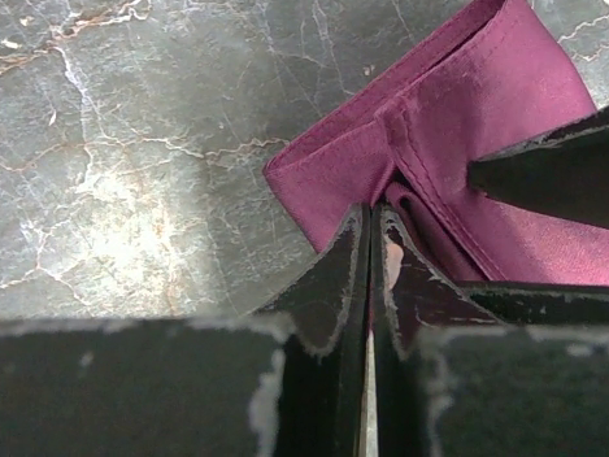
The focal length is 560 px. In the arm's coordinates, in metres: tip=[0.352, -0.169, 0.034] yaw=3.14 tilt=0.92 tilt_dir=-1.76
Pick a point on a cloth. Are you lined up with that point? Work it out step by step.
Cloth: pixel (482, 87)
Going straight down, the gripper lands at: (354, 209)
Gap right in the image ~ 0.031 m
Gap up in the image ~ 0.035 m
Image right, in the arm's axes = (cos(yaw), sin(yaw)) = (cos(3.14), sin(3.14)) = (-1.000, 0.002)
Image up, in the arm's axes = (-sin(yaw), cos(yaw)) = (-0.002, -1.000)
Move = gap right * image right + gap up * image up = 0.031 * (-1.000, 0.002) + 0.035 * (-0.002, -1.000) = (-0.031, -0.035) m
Goal = tip + move = (0.352, -0.169) + (-0.031, -0.035) = (0.321, -0.204) m
Distance to move = sqrt((-0.031)**2 + (-0.035)**2) = 0.047 m
Lined up (within 0.02 m)? 0.047 >= 0.02, so no
